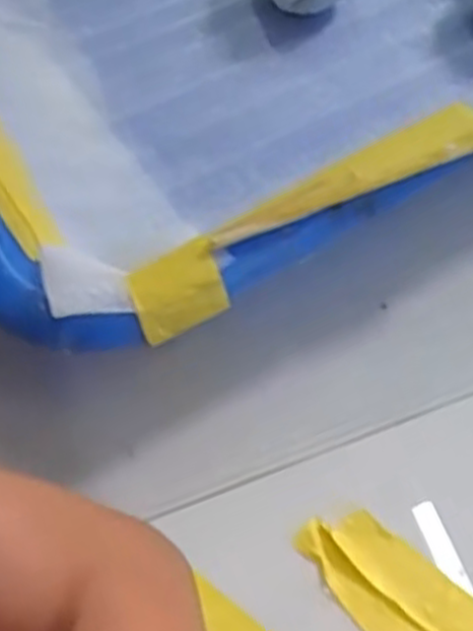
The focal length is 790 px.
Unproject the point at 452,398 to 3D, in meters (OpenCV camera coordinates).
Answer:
(0.042, 0.016, 0.156)

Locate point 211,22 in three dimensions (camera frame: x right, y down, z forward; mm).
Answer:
(-6, -74, 196)

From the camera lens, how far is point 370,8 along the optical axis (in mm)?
195

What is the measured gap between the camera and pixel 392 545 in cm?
14.3

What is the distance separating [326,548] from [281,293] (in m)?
0.046

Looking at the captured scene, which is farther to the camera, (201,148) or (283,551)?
(201,148)

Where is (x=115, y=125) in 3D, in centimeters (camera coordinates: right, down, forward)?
(-2.8, -4.5, 18.3)

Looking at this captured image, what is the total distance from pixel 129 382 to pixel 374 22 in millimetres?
114

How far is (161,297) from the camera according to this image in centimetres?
13.4

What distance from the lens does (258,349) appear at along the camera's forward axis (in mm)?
153

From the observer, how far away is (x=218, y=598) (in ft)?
0.460

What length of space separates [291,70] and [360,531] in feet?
0.355

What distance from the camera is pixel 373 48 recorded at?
19.0 centimetres

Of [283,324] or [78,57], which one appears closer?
[283,324]

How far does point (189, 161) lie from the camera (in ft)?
0.594

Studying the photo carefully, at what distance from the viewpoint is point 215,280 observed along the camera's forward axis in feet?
0.443

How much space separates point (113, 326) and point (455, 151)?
6.8 centimetres

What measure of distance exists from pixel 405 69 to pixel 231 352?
8.8 centimetres

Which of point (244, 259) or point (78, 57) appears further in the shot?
point (78, 57)

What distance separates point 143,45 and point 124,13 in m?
0.011

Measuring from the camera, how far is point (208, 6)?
19.9 cm
